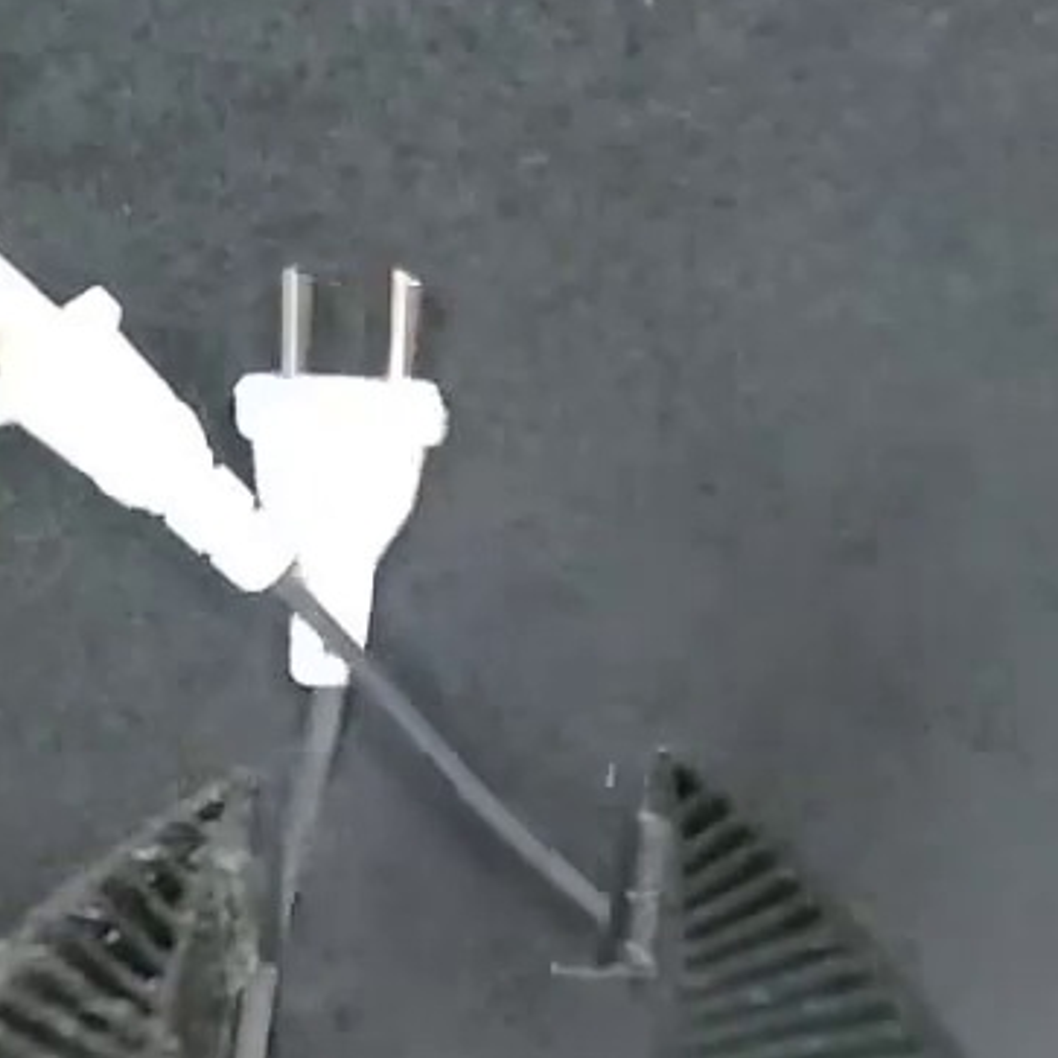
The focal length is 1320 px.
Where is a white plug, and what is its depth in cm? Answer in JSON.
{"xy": [342, 441], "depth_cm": 16.9}
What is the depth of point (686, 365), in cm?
17.6
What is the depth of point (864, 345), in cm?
17.9
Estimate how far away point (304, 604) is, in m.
0.174
